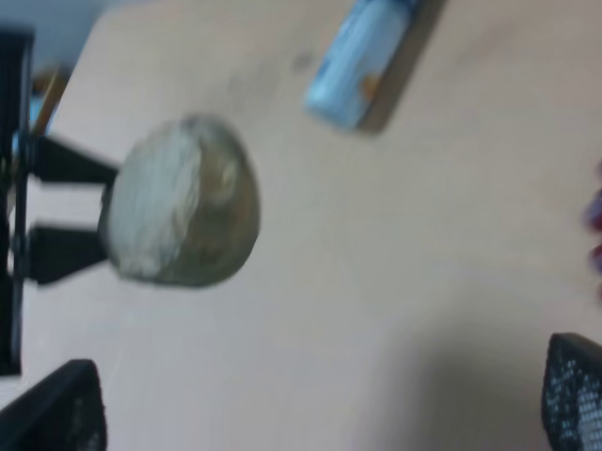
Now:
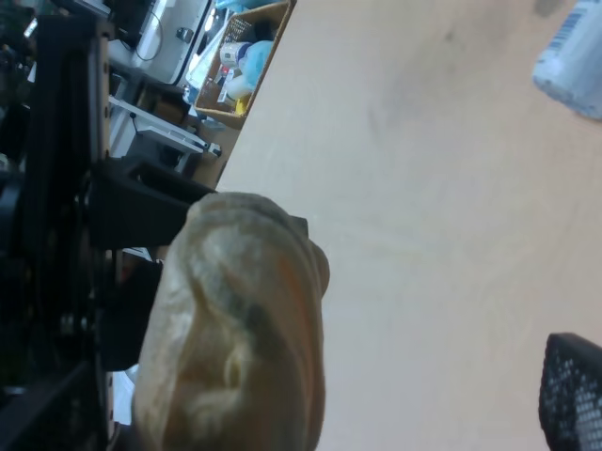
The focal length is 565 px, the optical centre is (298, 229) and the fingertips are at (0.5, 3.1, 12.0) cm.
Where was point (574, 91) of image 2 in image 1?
[333, 107]
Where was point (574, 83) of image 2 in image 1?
[333, 100]
